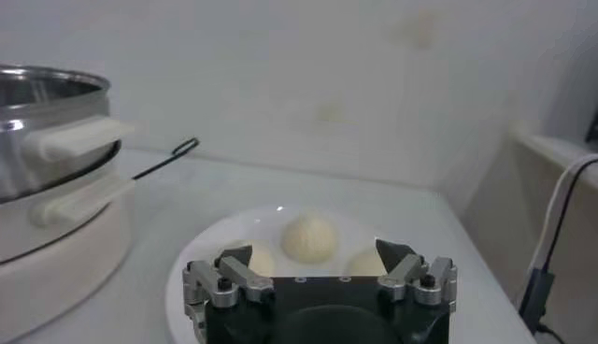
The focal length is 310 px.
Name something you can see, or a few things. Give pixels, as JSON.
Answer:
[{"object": "baozi", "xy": [310, 236]}]

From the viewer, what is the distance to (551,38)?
578mm

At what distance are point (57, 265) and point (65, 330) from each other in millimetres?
81

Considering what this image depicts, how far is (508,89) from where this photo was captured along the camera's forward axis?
24.27 inches

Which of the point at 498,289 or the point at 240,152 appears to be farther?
the point at 240,152

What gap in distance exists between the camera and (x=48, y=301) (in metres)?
0.31

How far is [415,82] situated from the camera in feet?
2.05

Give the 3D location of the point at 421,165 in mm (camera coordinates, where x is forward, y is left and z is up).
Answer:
(690, -270, 26)

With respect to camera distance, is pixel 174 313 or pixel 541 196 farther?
pixel 541 196

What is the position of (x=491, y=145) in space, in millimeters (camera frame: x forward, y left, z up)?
(661, -412, 70)

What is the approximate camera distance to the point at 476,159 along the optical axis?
2.216 feet

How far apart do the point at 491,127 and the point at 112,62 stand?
824mm

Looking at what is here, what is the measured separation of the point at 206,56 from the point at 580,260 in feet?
3.13

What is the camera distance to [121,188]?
0.36 m

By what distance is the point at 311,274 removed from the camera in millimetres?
437

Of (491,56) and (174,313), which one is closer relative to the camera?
(174,313)

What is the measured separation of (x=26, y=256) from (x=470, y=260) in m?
0.60

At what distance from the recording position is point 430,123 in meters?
0.65
